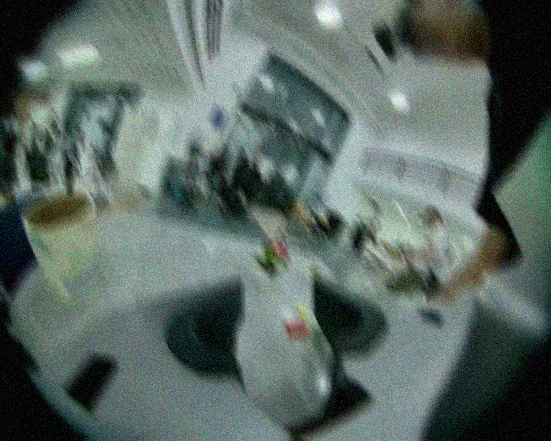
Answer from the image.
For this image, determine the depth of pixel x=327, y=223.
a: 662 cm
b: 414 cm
b
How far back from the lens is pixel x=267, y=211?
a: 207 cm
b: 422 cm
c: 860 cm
b
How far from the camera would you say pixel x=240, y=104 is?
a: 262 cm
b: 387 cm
a
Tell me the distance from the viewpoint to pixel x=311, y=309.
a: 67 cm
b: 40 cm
b
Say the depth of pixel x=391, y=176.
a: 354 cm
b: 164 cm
a
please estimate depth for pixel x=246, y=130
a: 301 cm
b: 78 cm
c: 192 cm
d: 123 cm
a
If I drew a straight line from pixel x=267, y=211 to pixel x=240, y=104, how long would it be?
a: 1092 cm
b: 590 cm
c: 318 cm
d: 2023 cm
c
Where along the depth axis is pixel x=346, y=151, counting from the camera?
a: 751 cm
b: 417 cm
b
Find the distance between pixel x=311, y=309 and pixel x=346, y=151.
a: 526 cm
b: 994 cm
a
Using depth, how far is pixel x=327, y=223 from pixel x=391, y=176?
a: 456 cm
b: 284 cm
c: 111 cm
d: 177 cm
b
